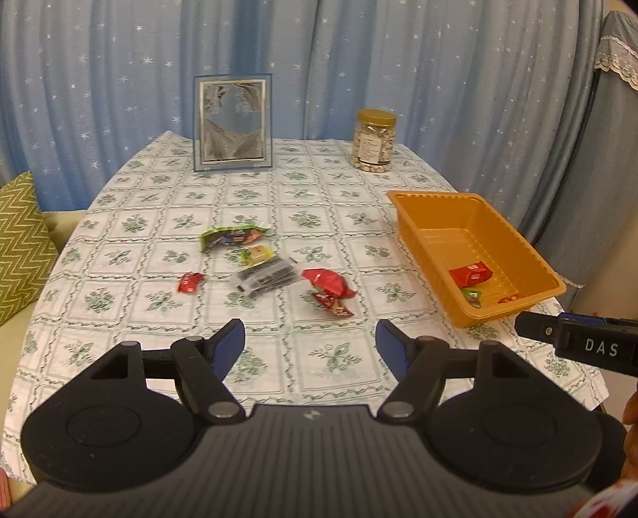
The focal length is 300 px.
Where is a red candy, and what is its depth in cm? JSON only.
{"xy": [326, 281], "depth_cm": 33.8}
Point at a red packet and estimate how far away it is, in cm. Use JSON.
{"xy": [468, 275], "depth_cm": 38.5}
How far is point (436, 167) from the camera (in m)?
1.082
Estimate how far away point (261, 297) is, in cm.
36.6
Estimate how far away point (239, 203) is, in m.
0.522
